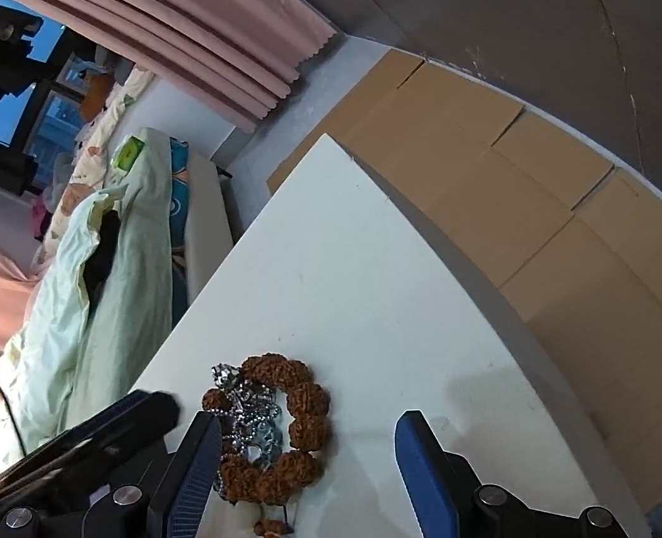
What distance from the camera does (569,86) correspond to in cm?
50.4

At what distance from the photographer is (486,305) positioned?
0.156 meters

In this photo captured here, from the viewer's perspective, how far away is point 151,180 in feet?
3.501

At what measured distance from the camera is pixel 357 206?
0.226 m

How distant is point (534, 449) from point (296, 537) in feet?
0.407

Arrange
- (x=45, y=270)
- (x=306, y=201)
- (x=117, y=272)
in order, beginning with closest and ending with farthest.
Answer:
(x=306, y=201) < (x=117, y=272) < (x=45, y=270)

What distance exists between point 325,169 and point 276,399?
0.157 metres

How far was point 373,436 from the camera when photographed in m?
0.156

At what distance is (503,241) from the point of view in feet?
2.080

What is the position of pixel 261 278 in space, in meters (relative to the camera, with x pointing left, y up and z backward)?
(0.050, -0.006, -0.276)

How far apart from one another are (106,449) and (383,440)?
0.381ft

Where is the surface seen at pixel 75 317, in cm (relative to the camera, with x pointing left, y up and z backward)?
(57.2, -9.2, -73.2)

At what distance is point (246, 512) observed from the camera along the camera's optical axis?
0.620 ft

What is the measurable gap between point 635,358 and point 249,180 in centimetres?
143.6

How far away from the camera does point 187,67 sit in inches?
51.93

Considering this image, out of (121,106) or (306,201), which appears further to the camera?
(121,106)

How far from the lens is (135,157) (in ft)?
3.997

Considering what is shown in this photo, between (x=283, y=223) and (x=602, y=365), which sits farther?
(x=602, y=365)

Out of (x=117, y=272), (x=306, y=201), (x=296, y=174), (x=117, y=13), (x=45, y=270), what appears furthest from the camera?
(x=45, y=270)

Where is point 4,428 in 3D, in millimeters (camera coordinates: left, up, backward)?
(1302, -585, -1033)

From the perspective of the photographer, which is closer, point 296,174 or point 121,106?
point 296,174

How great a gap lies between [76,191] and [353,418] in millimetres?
1929

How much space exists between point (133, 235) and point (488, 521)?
910 mm
